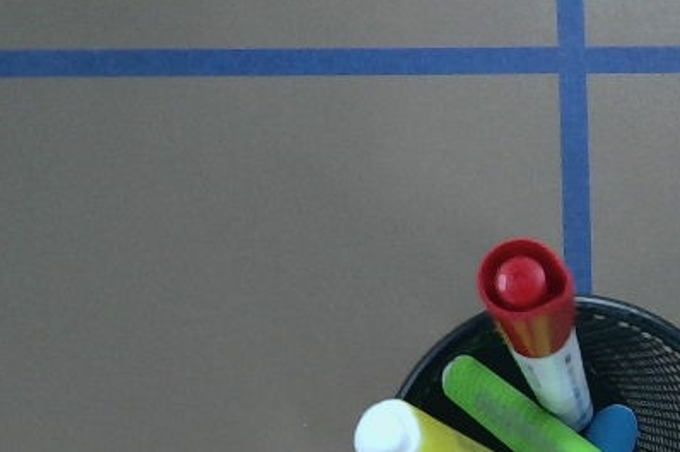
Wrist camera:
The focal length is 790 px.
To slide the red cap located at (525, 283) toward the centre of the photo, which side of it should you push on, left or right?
right
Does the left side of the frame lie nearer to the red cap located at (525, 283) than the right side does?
no
